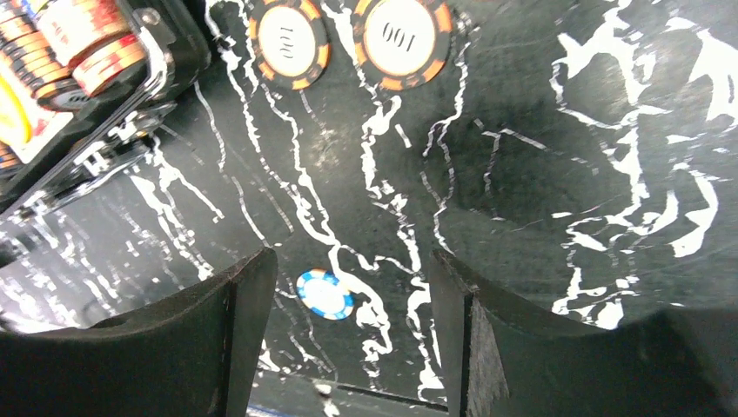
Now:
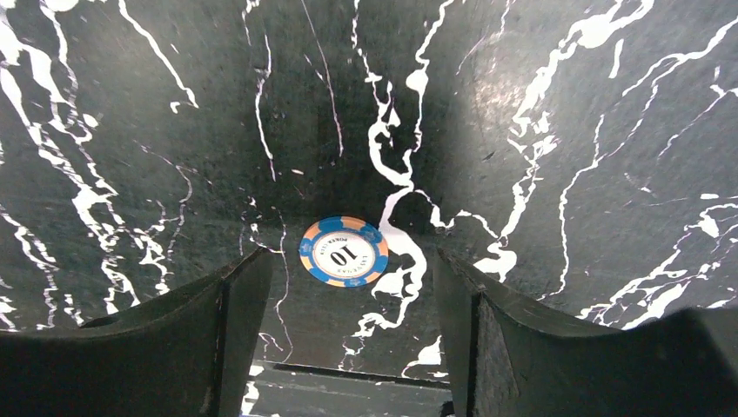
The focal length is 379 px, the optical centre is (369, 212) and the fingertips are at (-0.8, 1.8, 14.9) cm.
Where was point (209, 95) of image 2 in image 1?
[225, 211]
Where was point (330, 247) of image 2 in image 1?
[312, 290]
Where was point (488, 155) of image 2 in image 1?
[368, 215]
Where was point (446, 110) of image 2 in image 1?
[329, 193]
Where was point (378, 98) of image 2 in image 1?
[291, 195]
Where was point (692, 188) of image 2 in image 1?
[539, 210]
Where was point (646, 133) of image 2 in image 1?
[463, 176]
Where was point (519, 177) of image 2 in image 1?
[397, 226]
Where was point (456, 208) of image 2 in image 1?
[372, 255]
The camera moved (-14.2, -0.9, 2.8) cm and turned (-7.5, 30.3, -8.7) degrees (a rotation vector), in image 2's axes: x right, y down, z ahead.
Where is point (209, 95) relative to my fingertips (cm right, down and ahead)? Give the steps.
In image 1: (225, 211)
Lens distortion: small
With the camera's turn undone = (225, 211) rotated by (7.5, -30.3, 8.7) degrees = (-98, 93)
Shift in x = -98 − 209 = -307 px
Pixels from centre = -98 − 369 = -467 px
Depth = (focal length × move right − pixels from centre × move ahead) / shift = (379 × (-14.2) − (-467) × 2.8) / (-307) = (-5381.8 − (-1307.6)) / (-307) = -4074.2 / (-307) = 13.3 cm
Right of the camera = (x − centre x) × depth / focal length = (209 − 369) × 13.3 / 379 = -5.6 cm
Down from the camera = (y − centre y) × depth / focal length = (95 − 212) × 13.3 / 379 = -4.1 cm
From the fingertips = (right, down, depth) − fingertips = (-5.6, -4.1, 13.3) − (-0.8, 1.8, 14.9) = (-4.8, -5.9, -1.6) cm
Would the fingertips close on that exact spot? no
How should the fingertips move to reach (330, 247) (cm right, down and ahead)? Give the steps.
In image 1: (312, 290)
Lens distortion: small
With the camera's turn undone = (312, 290) rotated by (7.5, -30.3, 8.7) degrees = (57, 223)
Shift in x = 57 − 330 = -273 px
Pixels from centre = 57 − 369 = -312 px
Depth = (focal length × move right − pixels from centre × move ahead) / shift = (379 × (-14.2) − (-312) × 2.8) / (-273) = (-5381.8 − (-873.6)) / (-273) = -4508.2 / (-273) = 16.5 cm
Right of the camera = (x − centre x) × depth / focal length = (330 − 369) × 16.5 / 379 = -1.7 cm
Down from the camera = (y − centre y) × depth / focal length = (247 − 212) × 16.5 / 379 = 1.5 cm
From the fingertips = (right, down, depth) − fingertips = (-1.7, 1.5, 16.5) − (-0.8, 1.8, 14.9) = (-0.9, -0.3, 1.6) cm
Would the fingertips close on that exact spot? maybe
